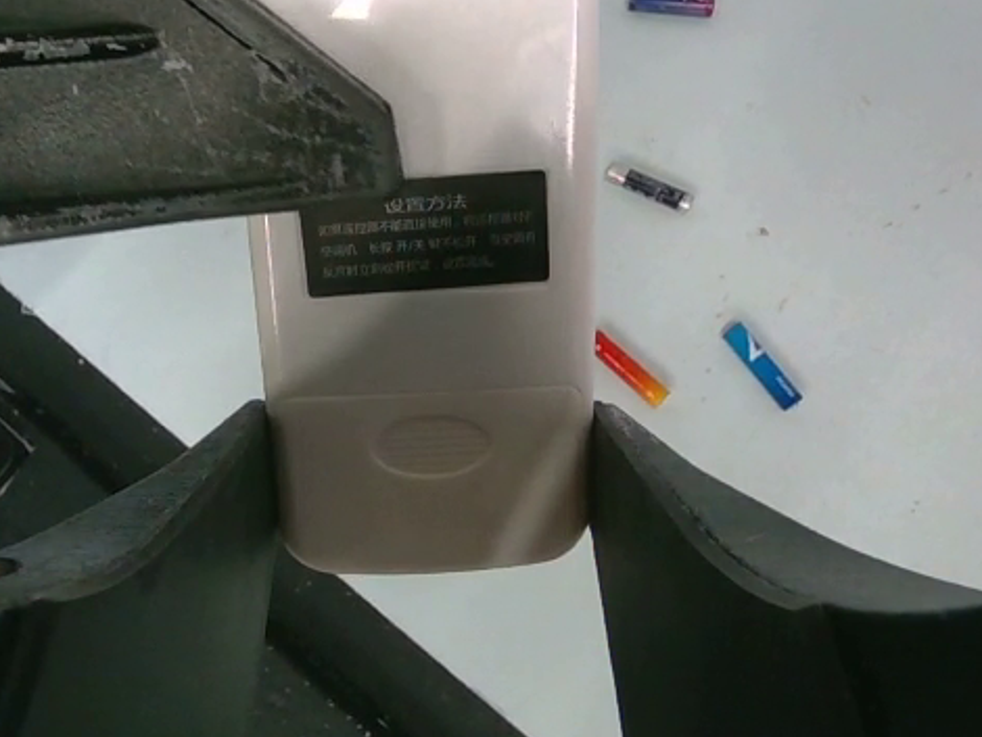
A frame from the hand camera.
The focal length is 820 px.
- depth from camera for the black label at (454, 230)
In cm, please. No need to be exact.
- 12 cm
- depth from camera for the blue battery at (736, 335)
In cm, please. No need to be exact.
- 37 cm
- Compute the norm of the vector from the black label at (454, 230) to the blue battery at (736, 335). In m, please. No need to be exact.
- 0.28 m
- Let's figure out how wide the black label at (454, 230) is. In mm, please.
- 16 mm
